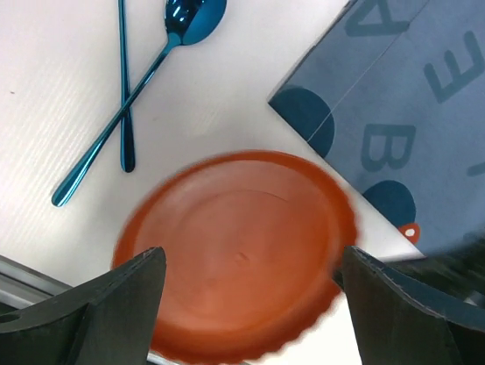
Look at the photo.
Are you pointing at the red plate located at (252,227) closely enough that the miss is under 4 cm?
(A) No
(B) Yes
A
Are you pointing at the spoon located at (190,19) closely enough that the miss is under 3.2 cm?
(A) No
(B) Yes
A
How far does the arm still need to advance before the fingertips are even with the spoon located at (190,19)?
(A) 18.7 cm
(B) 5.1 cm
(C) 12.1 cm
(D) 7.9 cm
A
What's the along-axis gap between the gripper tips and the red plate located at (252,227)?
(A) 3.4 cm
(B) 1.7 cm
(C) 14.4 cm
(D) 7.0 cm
D
